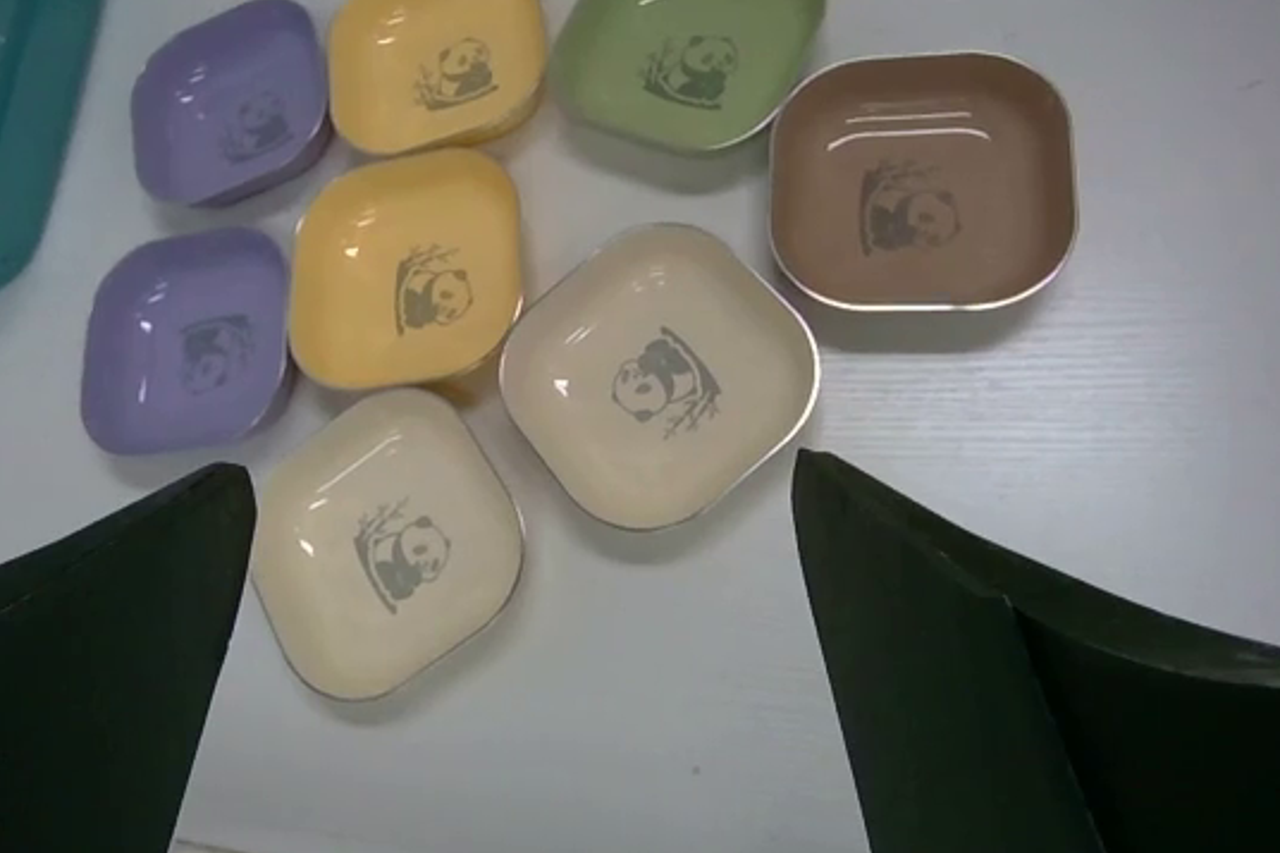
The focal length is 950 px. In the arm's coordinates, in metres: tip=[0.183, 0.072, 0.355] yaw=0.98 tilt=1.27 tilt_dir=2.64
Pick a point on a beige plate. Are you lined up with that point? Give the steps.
Beige plate: pixel (657, 373)
Spot straight below the gripper: (748, 651)
Offset right in the picture ≈ -0.035 m
Offset up in the picture ≈ 0.143 m
Picture right, in the arm's axes = (cos(yaw), sin(yaw)) = (cos(0.98), sin(0.98)) = (0.557, 0.830)
Picture up, in the arm's axes = (-sin(yaw), cos(yaw)) = (-0.830, 0.557)
Move = offset right * picture right + offset up * picture up = -0.035 * (0.557, 0.830) + 0.143 * (-0.830, 0.557) = (-0.138, 0.051) m
New position = tip + move = (0.183, 0.072) + (-0.138, 0.051) = (0.045, 0.123) m
Distance to move = sqrt((-0.138)^2 + 0.051^2) = 0.147 m
Lined up (within 0.02 m)? 0.147 >= 0.02, so no
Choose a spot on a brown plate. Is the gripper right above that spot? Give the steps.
Brown plate: pixel (922, 168)
Spot straight below the gripper: (748, 651)
Offset right in the picture ≈ 0.114 m
Offset up in the picture ≈ 0.241 m
Picture right, in the arm's axes = (cos(yaw), sin(yaw)) = (cos(0.98), sin(0.98)) = (0.557, 0.830)
Picture up, in the arm's axes = (-sin(yaw), cos(yaw)) = (-0.830, 0.557)
Move = offset right * picture right + offset up * picture up = 0.114 * (0.557, 0.830) + 0.241 * (-0.830, 0.557) = (-0.137, 0.229) m
New position = tip + move = (0.183, 0.072) + (-0.137, 0.229) = (0.046, 0.301) m
Distance to move = sqrt((-0.137)^2 + 0.229^2) = 0.267 m
Lined up (within 0.02 m)? 0.267 >= 0.02, so no
